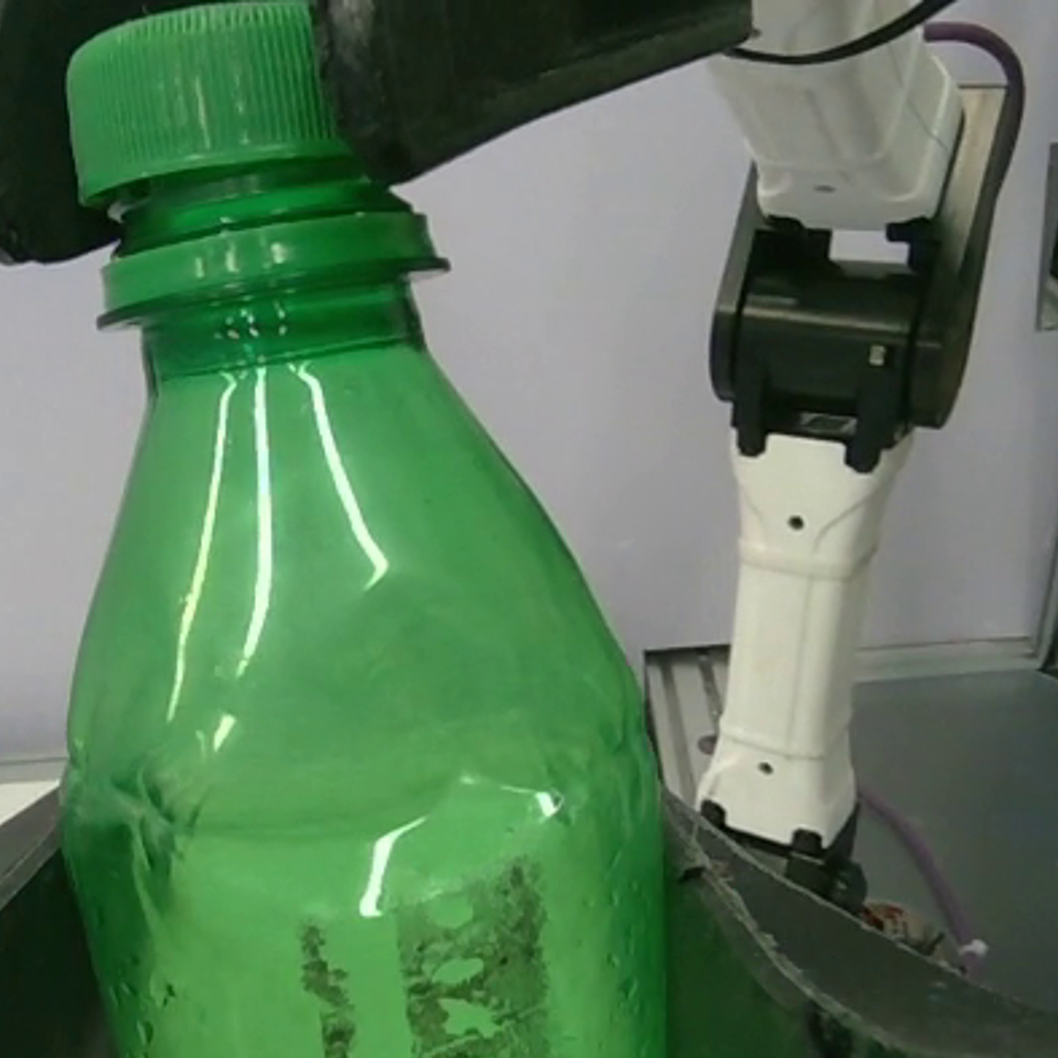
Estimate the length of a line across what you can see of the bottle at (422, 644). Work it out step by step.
True size ≈ 4.7 cm
Edges: (81, 644), (616, 644)
Apparent size = 616 − 81 = 535 px
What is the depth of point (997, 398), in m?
0.764
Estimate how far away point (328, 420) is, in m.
0.094
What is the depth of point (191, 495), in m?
0.096
